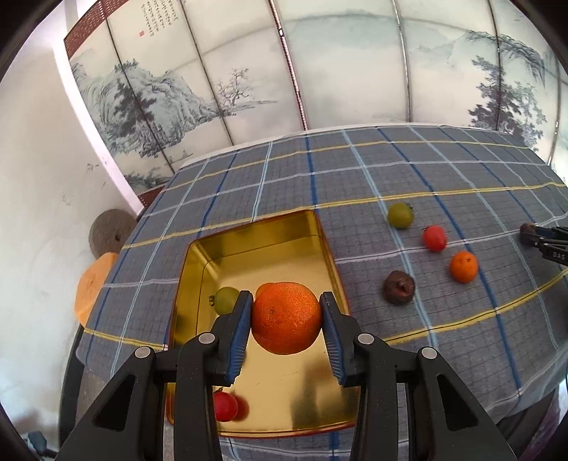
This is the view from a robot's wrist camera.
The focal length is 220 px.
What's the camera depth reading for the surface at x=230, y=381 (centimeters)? 6.2
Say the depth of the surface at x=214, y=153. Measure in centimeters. 66.0
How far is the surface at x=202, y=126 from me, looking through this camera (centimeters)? 109.0
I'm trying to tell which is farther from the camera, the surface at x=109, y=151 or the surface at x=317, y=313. surface at x=109, y=151
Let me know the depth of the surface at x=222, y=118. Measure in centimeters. 105.3
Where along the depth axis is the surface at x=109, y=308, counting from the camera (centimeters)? 29.8
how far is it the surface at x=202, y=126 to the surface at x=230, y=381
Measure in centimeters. 133.5
